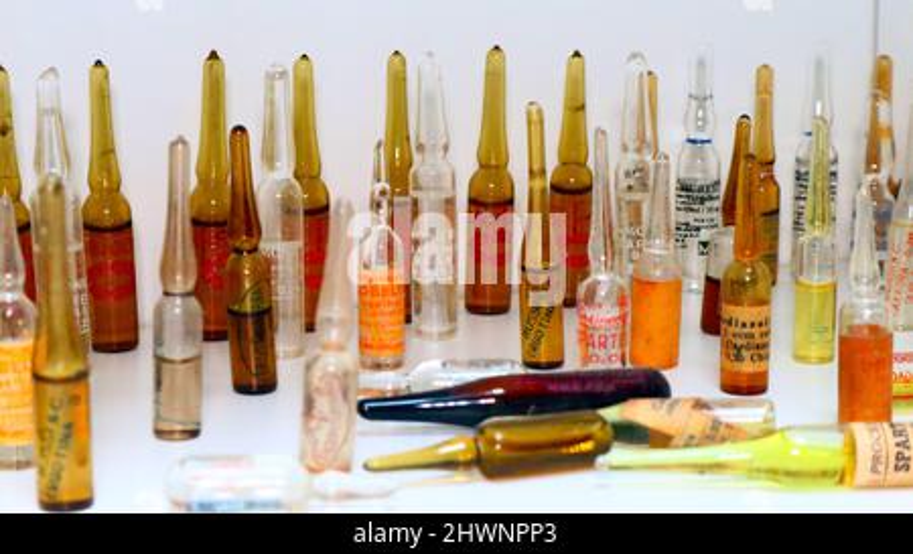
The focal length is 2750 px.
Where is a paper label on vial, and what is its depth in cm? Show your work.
Position in the image: (682, 421)
Edge pixels: (621, 406), (747, 437)
Size in the image = √((747 - 621)² + (437 - 406)²) = 130 px
Real size ≈ 2.9 cm
Depth = focal length · real size / size in the image = 2750 · 2.9 / 130 = 61.3 cm
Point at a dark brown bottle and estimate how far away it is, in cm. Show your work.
Position in the image: (108, 232)
Edge pixels: (96, 61), (116, 350)
Size in the image = √((116 - 96)² + (350 - 61)²) = 290 px
Real size ≈ 7.5 cm
Depth = focal length · real size / size in the image = 2750 · 7.5 / 290 = 71.1 cm
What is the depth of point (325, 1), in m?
0.750
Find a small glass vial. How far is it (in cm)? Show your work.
Position in the image: (177, 311)
Edge pixels: (177, 437), (181, 136)
Size in the image = √((181 - 177)² + (437 - 136)²) = 301 px
Real size ≈ 6.8 cm
Depth = focal length · real size / size in the image = 2750 · 6.8 / 301 = 62.1 cm
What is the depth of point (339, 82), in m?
0.757
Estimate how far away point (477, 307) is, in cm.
75.2
